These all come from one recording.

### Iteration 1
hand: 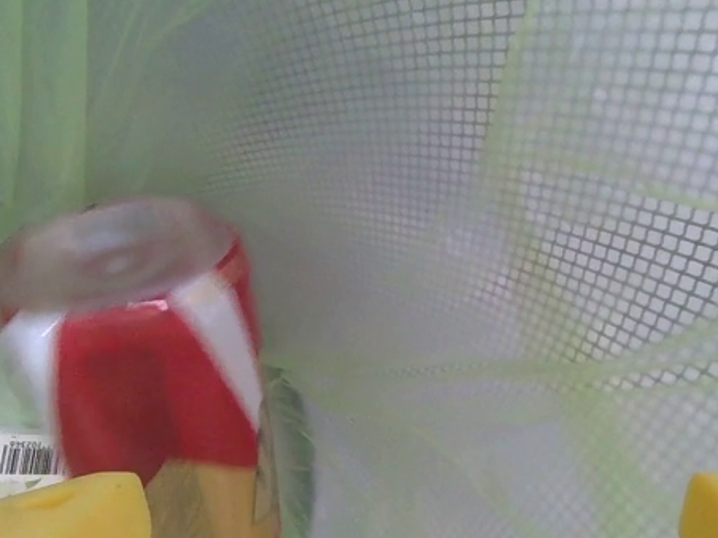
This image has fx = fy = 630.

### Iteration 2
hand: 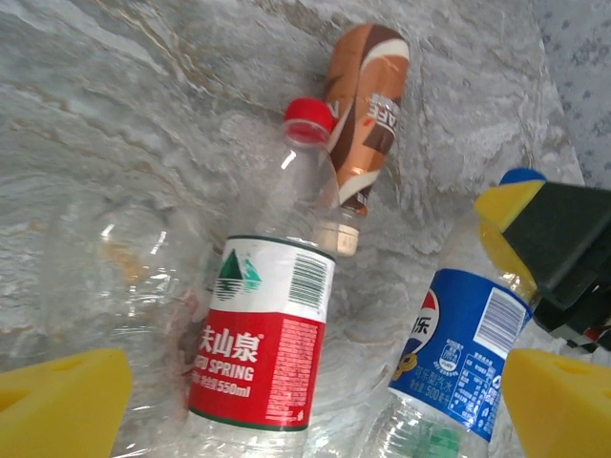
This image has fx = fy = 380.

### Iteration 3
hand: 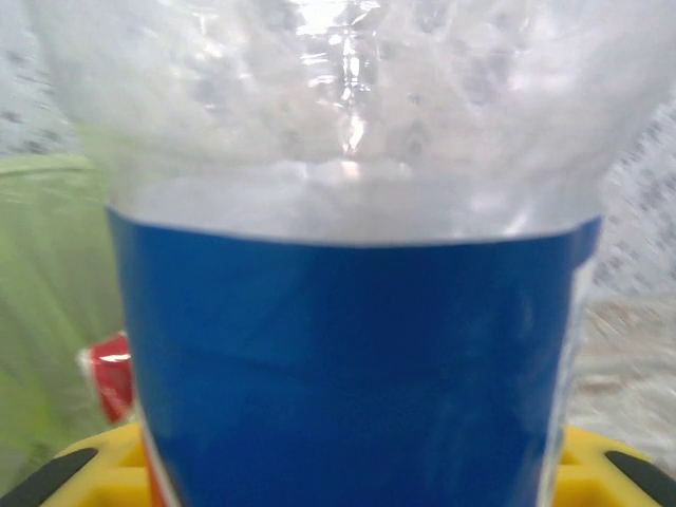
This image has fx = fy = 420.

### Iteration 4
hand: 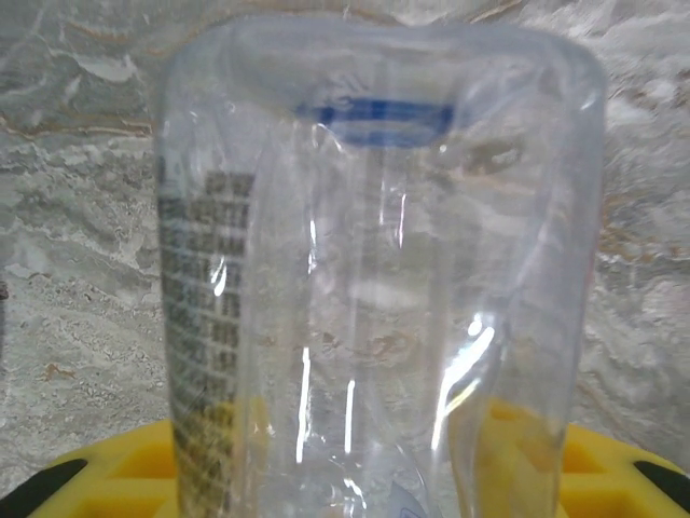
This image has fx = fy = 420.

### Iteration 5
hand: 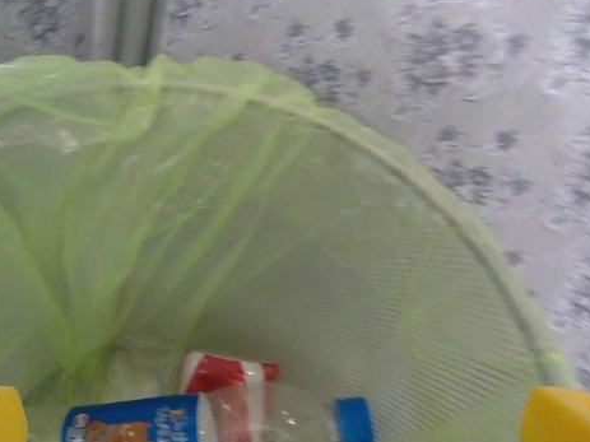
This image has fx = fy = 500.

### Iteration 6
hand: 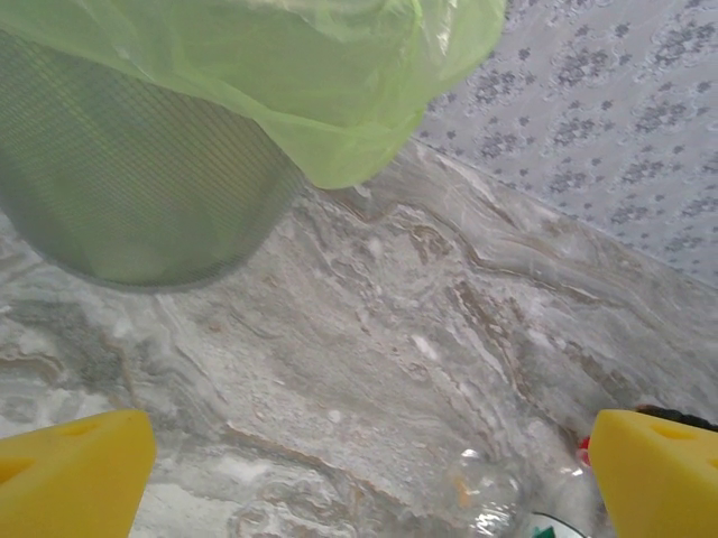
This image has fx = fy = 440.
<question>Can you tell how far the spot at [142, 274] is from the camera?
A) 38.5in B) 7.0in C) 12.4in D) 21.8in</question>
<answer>C</answer>
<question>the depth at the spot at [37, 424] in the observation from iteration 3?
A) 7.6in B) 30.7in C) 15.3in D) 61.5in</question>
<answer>C</answer>
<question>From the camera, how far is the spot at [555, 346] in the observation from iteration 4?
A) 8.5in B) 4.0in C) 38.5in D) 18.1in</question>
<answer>A</answer>
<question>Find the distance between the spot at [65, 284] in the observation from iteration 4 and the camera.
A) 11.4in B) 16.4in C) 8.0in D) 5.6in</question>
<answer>C</answer>
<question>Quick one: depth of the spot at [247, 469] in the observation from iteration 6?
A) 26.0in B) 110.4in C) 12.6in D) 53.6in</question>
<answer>C</answer>
